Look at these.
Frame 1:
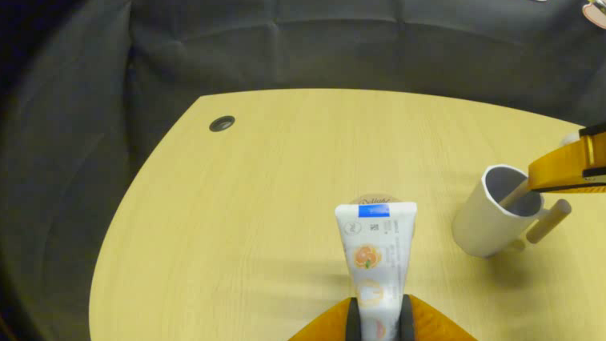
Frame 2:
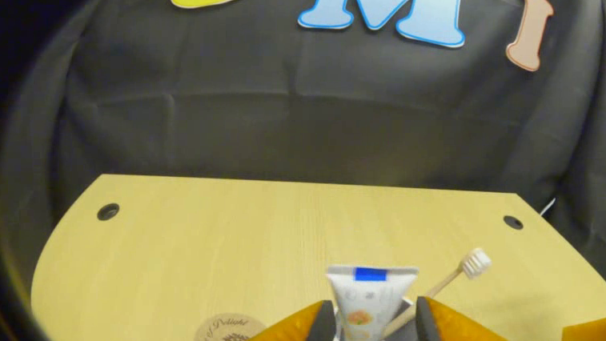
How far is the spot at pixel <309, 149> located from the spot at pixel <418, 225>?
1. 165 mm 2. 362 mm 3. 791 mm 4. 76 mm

2.

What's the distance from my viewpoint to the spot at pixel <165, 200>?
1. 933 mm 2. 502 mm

2.

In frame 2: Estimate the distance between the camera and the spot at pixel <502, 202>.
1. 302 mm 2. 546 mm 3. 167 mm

2.

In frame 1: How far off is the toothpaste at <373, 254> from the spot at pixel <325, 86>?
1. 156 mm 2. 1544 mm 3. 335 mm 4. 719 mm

4.

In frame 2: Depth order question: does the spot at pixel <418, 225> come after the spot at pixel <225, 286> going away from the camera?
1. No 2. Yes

2.

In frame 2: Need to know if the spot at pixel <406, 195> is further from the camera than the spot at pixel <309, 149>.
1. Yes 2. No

2.

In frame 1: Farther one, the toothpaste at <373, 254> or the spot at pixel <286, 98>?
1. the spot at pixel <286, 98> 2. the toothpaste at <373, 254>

1.

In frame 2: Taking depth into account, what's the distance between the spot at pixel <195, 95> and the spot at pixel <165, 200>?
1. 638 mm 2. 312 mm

2.

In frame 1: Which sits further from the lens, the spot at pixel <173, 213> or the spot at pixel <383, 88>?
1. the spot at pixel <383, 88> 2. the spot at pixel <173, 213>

1.

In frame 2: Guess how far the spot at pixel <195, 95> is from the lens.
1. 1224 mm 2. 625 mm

2.

